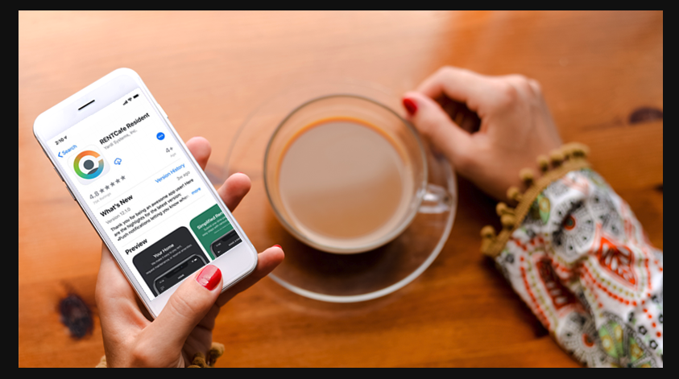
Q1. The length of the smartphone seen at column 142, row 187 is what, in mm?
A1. around 130 millimetres

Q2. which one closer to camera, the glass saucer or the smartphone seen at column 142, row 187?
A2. The smartphone, by the look of it.

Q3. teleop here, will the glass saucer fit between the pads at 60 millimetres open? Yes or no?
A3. No

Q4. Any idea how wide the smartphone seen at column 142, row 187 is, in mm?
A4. About 63 millimetres.

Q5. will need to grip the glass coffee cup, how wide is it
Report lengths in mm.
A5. Maybe 106 millimetres.

